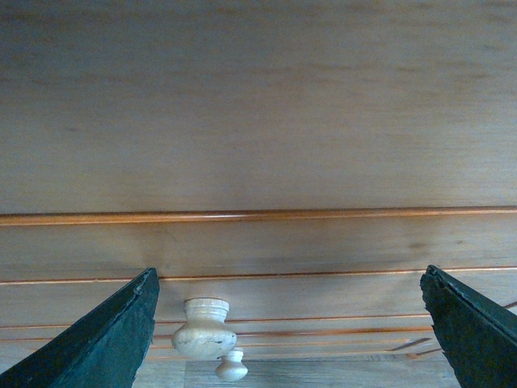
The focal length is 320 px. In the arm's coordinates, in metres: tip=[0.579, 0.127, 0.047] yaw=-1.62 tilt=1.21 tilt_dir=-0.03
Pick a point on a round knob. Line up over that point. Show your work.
Round knob: at (205, 326)
Spot straight below the gripper: (284, 269)
Error right in the picture ≈ -0.028 m
Error up in the picture ≈ -0.009 m
Picture right, in the arm's axes = (cos(yaw), sin(yaw)) = (cos(-1.62), sin(-1.62)) = (-0.049, -0.999)
Picture up, in the arm's axes = (-sin(yaw), cos(yaw)) = (0.999, -0.049)
Move = error right · picture right + error up · picture up = -0.028 · (-0.049, -0.999) + (-0.009) · (0.999, -0.049) = (-0.008, 0.028) m
Goal = tip + move = (0.579, 0.127) + (-0.008, 0.028) = (0.571, 0.155) m
Length of the move = √((-0.008)² + 0.028²) = 0.029 m
Lined up before moving (within 0.02 m)? 0.029 ≥ 0.02, so no
